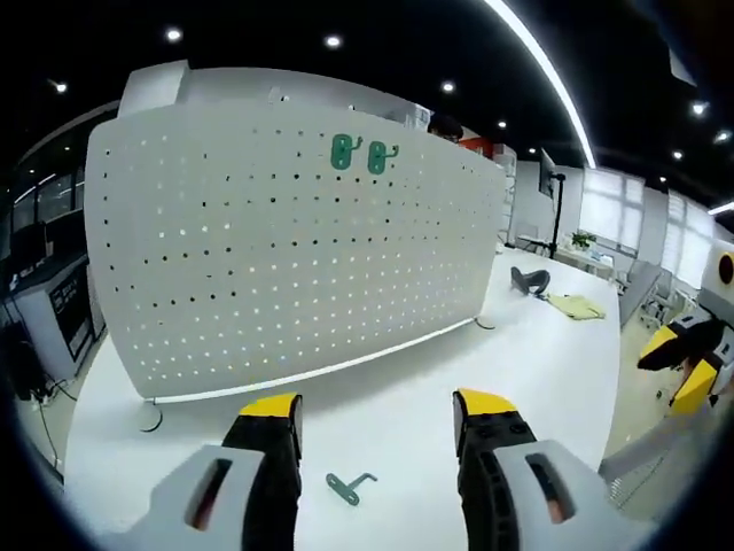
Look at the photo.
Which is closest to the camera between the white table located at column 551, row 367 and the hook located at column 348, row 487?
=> The hook, by the look of it.
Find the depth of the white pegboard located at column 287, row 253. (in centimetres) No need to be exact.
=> 26 cm, roughly.
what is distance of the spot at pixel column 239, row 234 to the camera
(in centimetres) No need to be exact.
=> Looks like 23 cm.
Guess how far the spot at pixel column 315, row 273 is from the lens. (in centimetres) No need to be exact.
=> The camera is 29 cm from the spot at pixel column 315, row 273.
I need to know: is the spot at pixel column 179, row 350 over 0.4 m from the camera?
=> nope
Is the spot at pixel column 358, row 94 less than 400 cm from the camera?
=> yep
